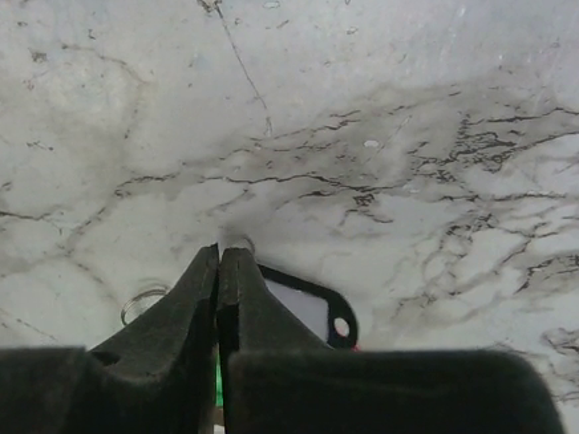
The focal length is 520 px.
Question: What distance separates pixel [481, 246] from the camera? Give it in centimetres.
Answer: 16.6

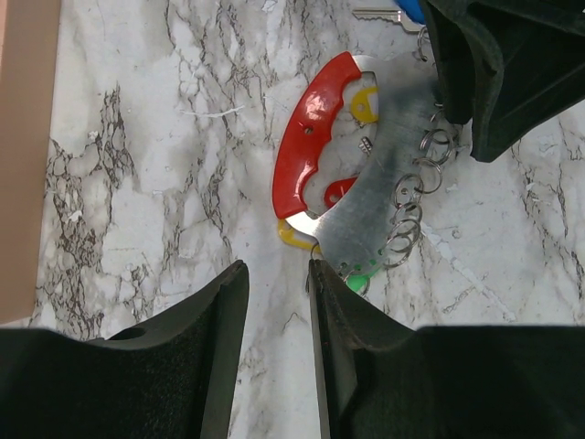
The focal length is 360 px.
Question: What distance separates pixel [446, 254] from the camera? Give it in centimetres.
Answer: 23.0

